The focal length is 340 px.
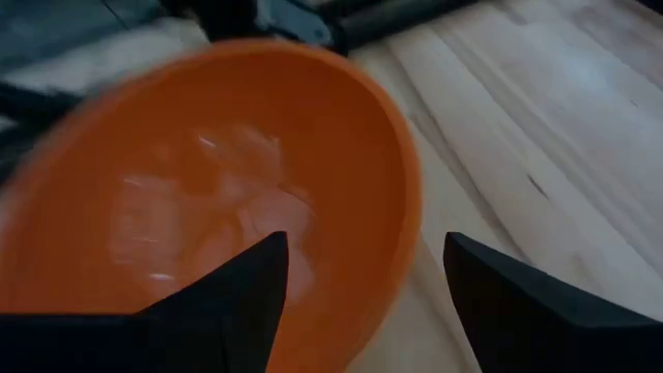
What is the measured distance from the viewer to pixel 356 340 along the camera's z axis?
13.1 cm

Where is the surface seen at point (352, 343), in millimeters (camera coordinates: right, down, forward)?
(8, 61, 131)

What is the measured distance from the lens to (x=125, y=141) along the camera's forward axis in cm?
21.5

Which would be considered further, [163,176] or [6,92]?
[6,92]

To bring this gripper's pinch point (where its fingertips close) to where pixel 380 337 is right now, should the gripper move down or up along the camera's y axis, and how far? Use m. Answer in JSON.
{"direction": "down", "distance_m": 0.076}

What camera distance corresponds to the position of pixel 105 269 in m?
0.198

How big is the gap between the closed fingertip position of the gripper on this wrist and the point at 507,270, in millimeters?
44

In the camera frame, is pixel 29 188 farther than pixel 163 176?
No

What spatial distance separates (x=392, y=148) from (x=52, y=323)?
15.4cm

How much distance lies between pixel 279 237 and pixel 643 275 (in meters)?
0.236

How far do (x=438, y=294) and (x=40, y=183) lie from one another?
24.2 cm

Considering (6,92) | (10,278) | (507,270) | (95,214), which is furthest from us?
(6,92)

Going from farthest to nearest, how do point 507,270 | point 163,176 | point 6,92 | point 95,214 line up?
point 6,92 > point 163,176 > point 95,214 > point 507,270

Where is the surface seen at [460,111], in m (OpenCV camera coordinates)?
(0.111, -0.067, 0.290)

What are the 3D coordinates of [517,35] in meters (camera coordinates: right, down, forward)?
(0.181, -0.149, 0.325)

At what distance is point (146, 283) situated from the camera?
0.686ft

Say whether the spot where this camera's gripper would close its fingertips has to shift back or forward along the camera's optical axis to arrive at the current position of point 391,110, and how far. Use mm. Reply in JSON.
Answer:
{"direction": "forward", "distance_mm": 65}

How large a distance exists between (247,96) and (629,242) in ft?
0.887

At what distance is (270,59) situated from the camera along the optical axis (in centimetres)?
21.2

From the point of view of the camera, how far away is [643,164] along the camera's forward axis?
9.45 inches

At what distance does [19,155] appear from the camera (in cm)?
34.4

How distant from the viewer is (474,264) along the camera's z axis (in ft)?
0.280

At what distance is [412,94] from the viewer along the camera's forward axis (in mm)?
308

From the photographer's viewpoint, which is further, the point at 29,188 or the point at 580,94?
the point at 580,94

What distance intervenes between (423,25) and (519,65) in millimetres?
110

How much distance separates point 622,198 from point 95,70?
55.8 cm

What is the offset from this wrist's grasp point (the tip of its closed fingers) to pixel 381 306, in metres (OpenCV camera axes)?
(0.009, 0.029, 0.024)
